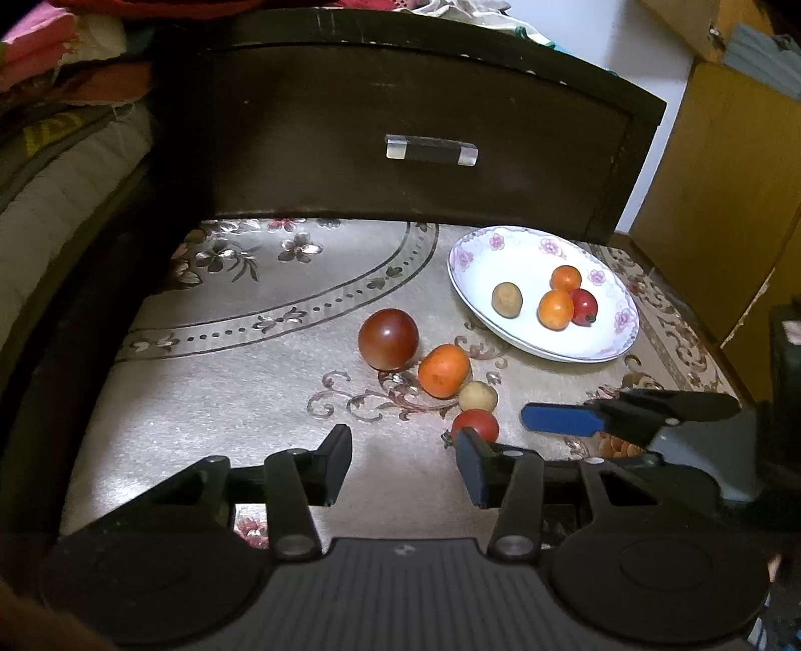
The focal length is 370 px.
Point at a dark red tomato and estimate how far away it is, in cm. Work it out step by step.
Pixel: (388, 339)
Opposite edges: (388, 308), (388, 372)
Size in pixels = 372 - 308 = 64 px
Real size: about 4.2 cm
Depth = focal length * real size / size in pixels = 370 * 4.2 / 64 = 24.3 cm
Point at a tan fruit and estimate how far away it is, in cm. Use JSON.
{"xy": [478, 397], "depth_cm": 22.9}
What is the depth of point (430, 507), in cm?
19.5
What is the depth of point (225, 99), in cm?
25.8
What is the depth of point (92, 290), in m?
0.20
